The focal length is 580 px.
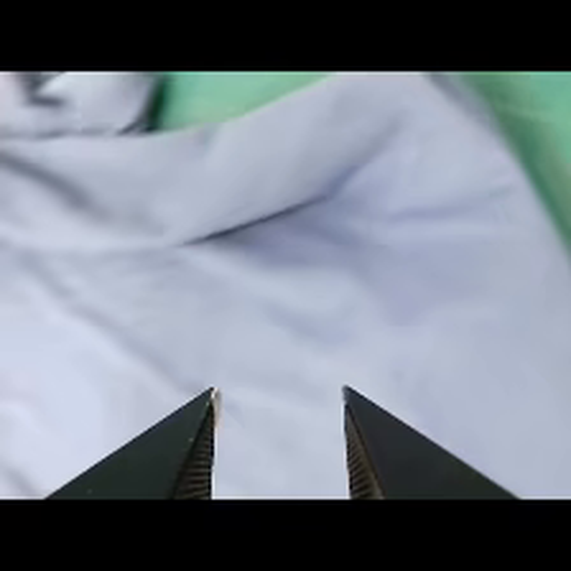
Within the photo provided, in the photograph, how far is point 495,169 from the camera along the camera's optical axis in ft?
0.917

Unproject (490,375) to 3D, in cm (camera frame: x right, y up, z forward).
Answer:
(12.4, -3.0, 29.9)

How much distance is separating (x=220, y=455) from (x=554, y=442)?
0.202 metres

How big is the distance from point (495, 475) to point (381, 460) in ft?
0.674

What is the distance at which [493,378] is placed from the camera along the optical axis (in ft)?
0.978

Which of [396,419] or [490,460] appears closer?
[396,419]

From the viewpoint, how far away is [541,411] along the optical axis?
290mm

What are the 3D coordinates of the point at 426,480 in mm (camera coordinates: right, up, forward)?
(35, -32, 113)

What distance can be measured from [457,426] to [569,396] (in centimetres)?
5.6

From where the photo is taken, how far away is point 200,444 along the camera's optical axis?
13.7 centimetres

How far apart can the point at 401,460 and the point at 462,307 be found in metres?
0.196

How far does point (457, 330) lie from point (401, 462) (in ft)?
0.646

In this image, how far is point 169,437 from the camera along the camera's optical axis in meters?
0.130

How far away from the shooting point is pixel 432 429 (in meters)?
0.319

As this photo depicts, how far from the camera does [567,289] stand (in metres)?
0.274

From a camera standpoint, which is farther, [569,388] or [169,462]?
[569,388]

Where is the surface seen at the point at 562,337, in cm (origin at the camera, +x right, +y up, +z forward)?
(14.9, -1.0, 27.8)

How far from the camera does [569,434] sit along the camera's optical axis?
28.5 cm

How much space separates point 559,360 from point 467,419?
5.5 cm

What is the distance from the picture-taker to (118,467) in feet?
0.374
